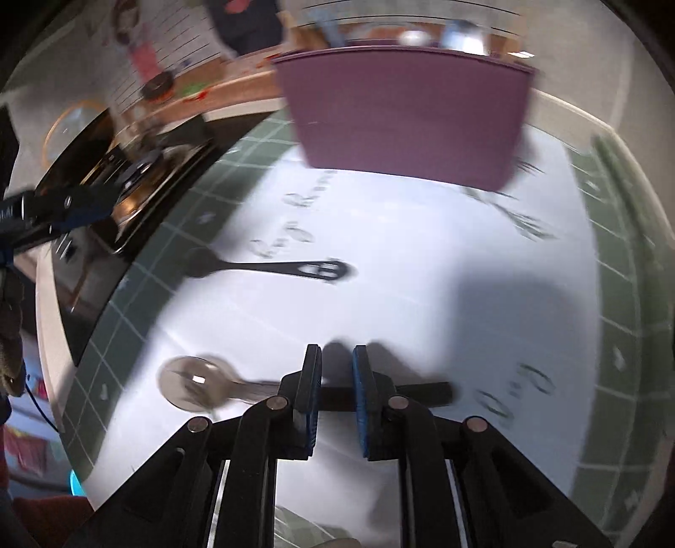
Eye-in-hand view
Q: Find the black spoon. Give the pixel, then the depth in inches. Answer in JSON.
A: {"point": [321, 270], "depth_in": 6.4}
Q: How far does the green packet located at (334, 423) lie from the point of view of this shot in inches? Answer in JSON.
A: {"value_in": null}
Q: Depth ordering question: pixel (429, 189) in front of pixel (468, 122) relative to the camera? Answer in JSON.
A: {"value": false}
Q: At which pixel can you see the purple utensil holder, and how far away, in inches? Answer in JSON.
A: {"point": [405, 118], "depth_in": 5.7}
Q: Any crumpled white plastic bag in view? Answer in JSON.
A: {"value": false}
